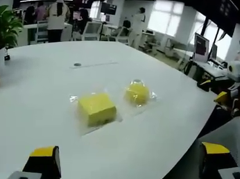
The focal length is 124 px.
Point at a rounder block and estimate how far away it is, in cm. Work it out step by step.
Location: (138, 93)
Endpoints: (125, 94), (149, 94)
Size in the image = 149 - 125 = 24 px
True size ≈ 8.1 cm
Distance = focal length * true size / size in the image = 124 * 8.1 / 24 = 41.9 cm
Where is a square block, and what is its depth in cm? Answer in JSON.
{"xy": [96, 108], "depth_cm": 29.8}
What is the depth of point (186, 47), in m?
4.32
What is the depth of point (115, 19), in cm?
590.5
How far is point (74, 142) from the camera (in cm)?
24.0
